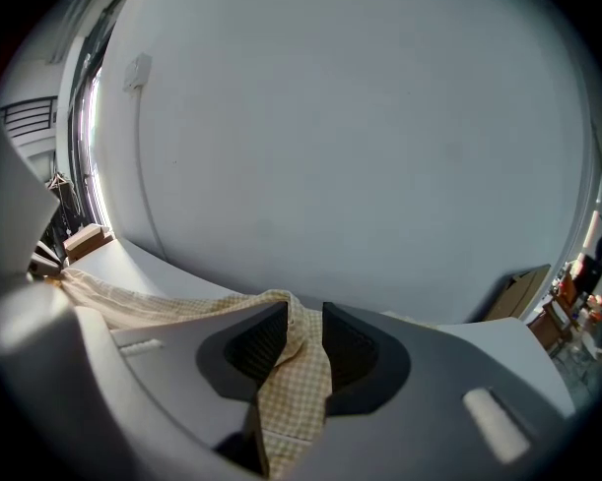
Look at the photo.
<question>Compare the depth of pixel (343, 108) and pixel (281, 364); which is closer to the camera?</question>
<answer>pixel (281, 364)</answer>
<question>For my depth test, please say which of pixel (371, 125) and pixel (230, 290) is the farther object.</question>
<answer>pixel (230, 290)</answer>
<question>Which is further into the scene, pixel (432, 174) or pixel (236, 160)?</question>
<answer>pixel (236, 160)</answer>
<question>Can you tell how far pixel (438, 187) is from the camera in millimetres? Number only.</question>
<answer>161</answer>
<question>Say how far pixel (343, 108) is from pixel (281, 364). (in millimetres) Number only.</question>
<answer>309</answer>
